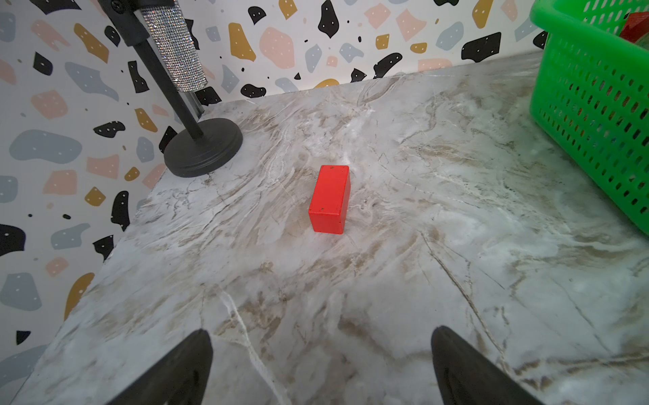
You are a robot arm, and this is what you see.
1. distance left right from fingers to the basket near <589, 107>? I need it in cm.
right 21 cm
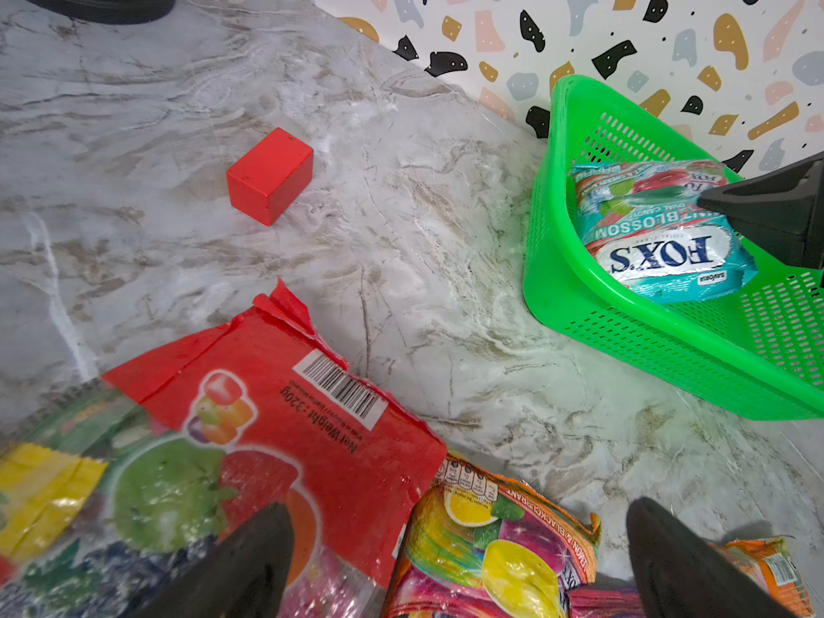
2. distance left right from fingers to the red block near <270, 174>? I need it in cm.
left 12 cm
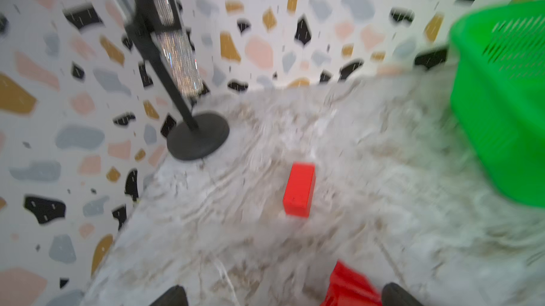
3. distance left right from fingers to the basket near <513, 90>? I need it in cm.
right 21 cm
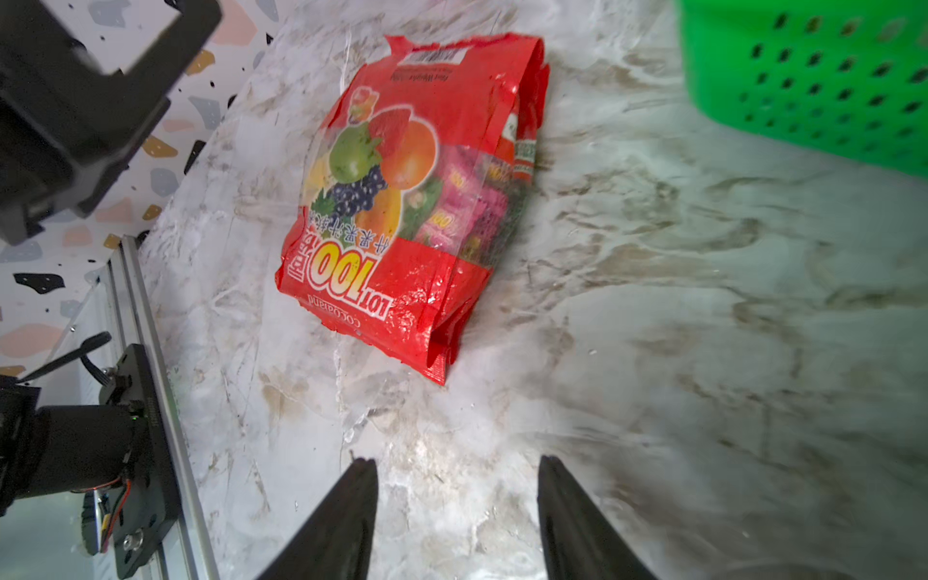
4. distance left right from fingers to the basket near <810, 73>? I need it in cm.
right 11 cm
